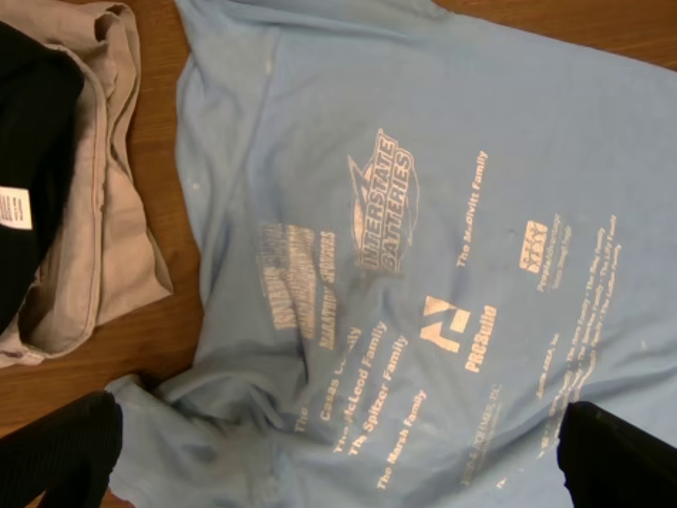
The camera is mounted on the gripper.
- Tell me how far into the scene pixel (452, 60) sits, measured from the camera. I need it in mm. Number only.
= 386
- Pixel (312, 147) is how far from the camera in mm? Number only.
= 382
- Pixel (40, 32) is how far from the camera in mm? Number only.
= 327
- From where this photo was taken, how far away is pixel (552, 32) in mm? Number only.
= 388
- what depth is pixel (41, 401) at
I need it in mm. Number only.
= 373
